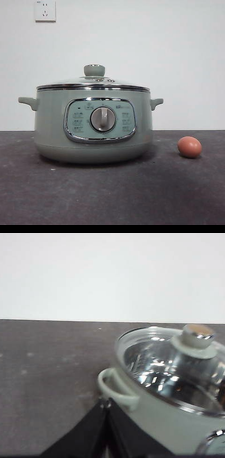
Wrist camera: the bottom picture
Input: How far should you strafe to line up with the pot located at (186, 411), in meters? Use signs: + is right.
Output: 0.096
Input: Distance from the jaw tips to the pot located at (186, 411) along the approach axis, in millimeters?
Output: 148
